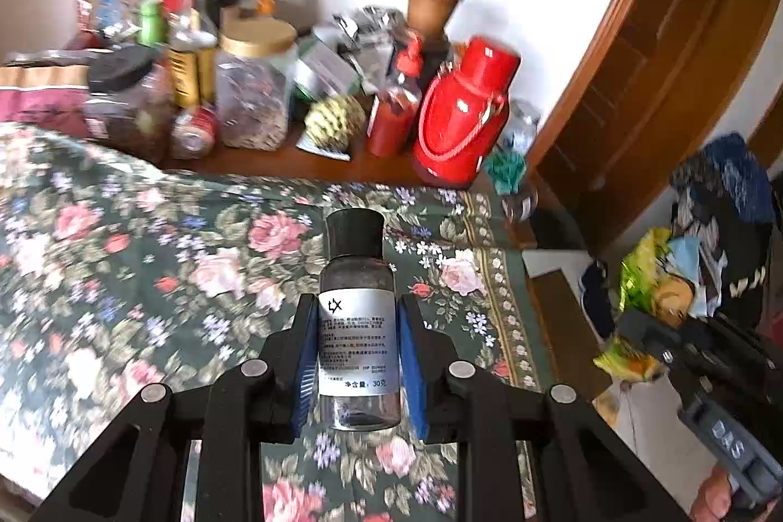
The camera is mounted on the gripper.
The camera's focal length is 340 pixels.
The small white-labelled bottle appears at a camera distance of 10 cm.
